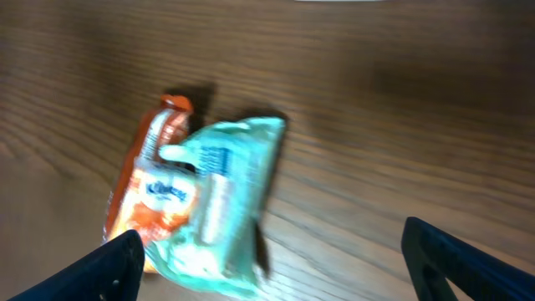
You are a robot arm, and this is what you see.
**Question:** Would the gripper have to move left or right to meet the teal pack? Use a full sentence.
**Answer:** To bring the tool in line with the teal pack, nudge it left.

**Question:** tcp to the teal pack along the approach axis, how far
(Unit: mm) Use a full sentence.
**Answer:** The along-axis distance from the fingertips to the teal pack works out to 48 mm.

